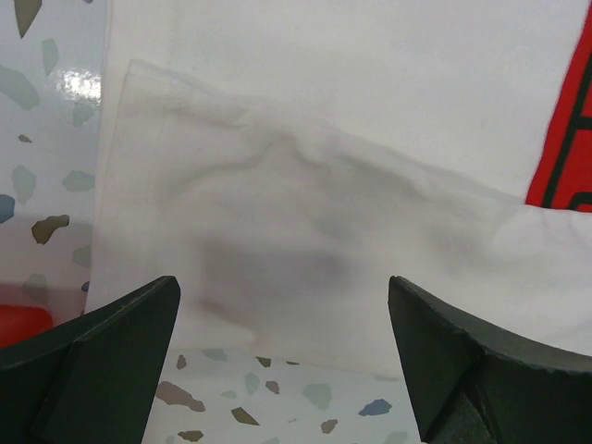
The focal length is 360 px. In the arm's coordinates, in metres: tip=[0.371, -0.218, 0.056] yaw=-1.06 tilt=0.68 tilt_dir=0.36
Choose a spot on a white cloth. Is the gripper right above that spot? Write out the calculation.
White cloth: pixel (282, 217)
Going straight down, the gripper lands at: (275, 259)
Error right in the picture ≈ 0.004 m
Error up in the picture ≈ 0.022 m
Picture right, in the arm's axes = (cos(yaw), sin(yaw)) = (cos(-1.06), sin(-1.06)) = (0.489, -0.872)
Picture up, in the arm's axes = (-sin(yaw), cos(yaw)) = (0.872, 0.489)
Move = error right * picture right + error up * picture up = 0.004 * (0.489, -0.872) + 0.022 * (0.872, 0.489) = (0.021, 0.007) m
Target = tip + move = (0.371, -0.218) + (0.021, 0.007) = (0.392, -0.211) m
Distance to move = sqrt(0.021^2 + 0.007^2) = 0.022 m
Lined up (within 0.02 m)? 0.022 >= 0.02, so no
